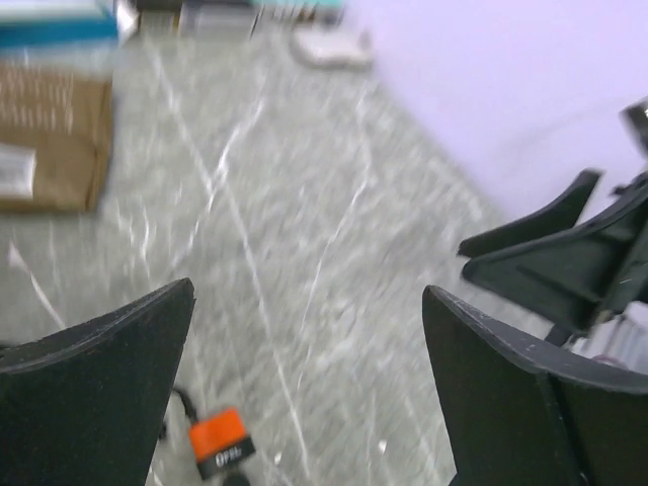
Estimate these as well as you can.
What depth would a depth sensor at the camera report for the point at (237, 70)? Use a full sentence.
The point at (237, 70) is at a depth of 23.4 inches.

Find the depth of the point at (361, 425). Use a full sentence.
From the viewpoint of this photo, the point at (361, 425) is 15.4 inches away.

depth from camera for the point at (484, 195)
Use a full sentence.
The depth at the point at (484, 195) is 26.2 inches.

